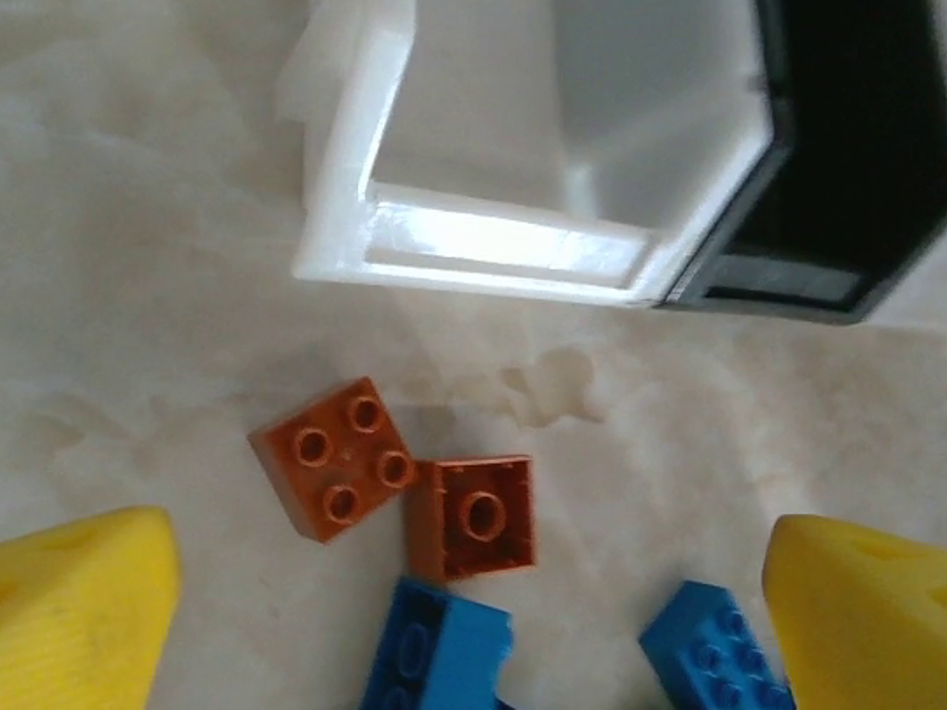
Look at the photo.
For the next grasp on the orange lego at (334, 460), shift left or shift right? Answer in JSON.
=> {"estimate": "left"}
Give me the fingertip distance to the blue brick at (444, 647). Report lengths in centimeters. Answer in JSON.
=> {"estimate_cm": 9.1}
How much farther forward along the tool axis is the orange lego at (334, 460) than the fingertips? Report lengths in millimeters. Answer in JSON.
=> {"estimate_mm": 69}
